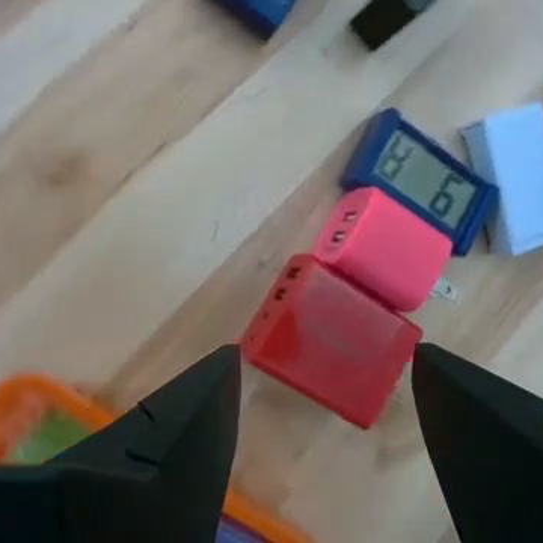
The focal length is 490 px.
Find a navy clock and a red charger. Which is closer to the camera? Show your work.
Navy clock: pixel (400, 165), depth ≈ 19.4 cm
Red charger: pixel (377, 243), depth ≈ 17.2 cm
Compare the depths: 17.2 < 19.4
Closer to the camera: red charger
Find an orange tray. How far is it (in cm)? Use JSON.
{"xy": [29, 394], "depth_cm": 16.3}
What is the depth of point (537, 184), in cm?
21.1
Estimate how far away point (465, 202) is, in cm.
20.4
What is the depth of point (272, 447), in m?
0.19
